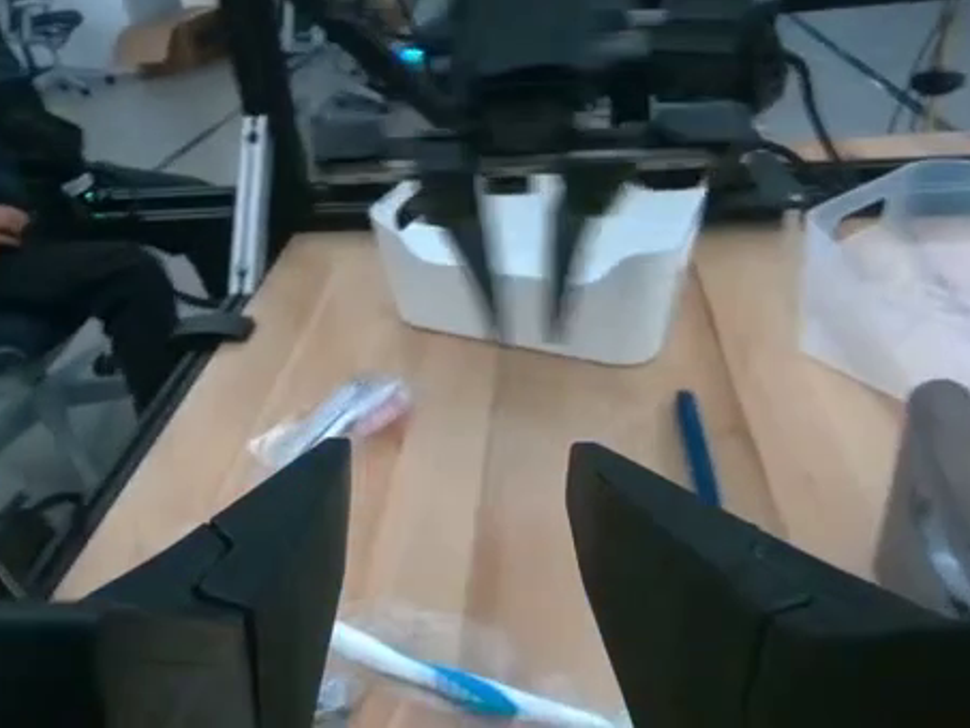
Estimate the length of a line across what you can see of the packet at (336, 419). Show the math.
Physical size ≈ 9.5 cm
Edges: (254, 461), (406, 385)
Size in the image = √((406 − 254)² + (461 − 385)²) = 170 px
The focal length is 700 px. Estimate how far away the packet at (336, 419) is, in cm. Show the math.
Depth = focal length × physical size / size in the image = 700 × 9.5 / 170 = 39.1 cm
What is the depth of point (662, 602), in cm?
7.4
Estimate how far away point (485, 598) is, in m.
0.30
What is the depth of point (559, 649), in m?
0.27
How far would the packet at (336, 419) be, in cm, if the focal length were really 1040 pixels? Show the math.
Depth = focal length × physical size / size in the image = 1040 × 9.5 / 170 = 58.1 cm
